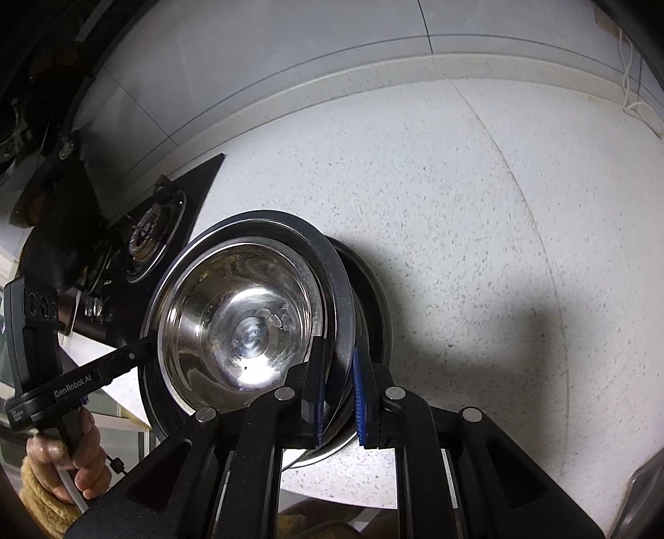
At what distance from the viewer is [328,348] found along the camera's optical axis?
0.394 feet

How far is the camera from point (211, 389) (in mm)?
154

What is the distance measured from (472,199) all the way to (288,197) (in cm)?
20.2

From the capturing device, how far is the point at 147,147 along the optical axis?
464 mm

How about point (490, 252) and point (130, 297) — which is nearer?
point (490, 252)

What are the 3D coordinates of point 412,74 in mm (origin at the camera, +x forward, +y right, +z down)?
(310, 134, -346)

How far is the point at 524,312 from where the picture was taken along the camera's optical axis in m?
0.147

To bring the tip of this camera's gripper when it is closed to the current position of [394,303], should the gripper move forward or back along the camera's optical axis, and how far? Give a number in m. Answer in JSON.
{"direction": "forward", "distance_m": 0.061}

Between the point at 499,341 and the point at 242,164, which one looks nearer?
the point at 499,341

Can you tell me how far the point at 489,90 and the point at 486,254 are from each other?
12.32 inches

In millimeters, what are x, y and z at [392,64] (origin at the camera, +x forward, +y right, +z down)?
(303, 99, -357)

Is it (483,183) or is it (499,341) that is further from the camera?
(483,183)

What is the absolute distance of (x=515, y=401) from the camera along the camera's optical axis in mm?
125

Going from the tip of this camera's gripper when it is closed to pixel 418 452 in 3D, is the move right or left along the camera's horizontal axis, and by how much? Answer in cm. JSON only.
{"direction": "right", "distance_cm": 2.0}

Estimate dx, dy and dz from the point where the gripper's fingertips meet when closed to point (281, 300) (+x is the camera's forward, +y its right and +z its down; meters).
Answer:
(0.047, -0.037, -0.022)

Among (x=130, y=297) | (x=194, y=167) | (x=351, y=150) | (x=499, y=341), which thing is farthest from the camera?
(x=194, y=167)

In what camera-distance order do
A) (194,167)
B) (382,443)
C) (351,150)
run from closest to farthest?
(382,443) < (351,150) < (194,167)

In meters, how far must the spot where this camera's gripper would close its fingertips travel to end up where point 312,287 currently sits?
0.036

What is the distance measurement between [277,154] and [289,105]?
0.140 metres

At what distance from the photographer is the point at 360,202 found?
245 millimetres

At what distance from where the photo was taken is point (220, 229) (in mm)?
178

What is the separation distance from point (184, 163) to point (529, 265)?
0.695 metres

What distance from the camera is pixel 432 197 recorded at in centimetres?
21.7

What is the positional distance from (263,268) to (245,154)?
0.322 meters

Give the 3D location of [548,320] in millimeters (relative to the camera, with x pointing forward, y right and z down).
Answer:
(136, 158, 29)

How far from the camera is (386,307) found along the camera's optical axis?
18.0 centimetres

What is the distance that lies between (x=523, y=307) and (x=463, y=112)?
26.8 cm
